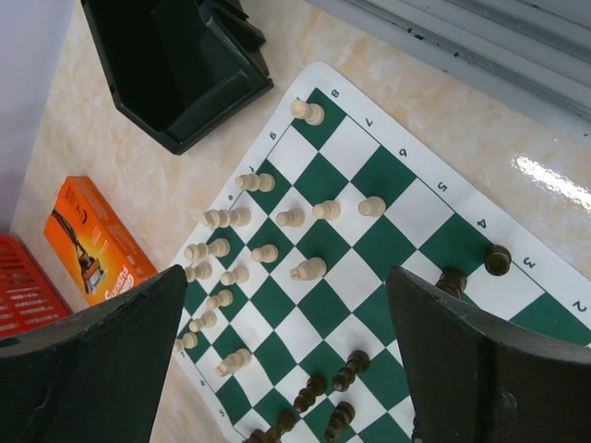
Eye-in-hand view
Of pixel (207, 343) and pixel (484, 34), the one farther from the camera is pixel (207, 343).
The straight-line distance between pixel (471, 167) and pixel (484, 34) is 88 mm.
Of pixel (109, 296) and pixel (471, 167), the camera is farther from pixel (109, 296).
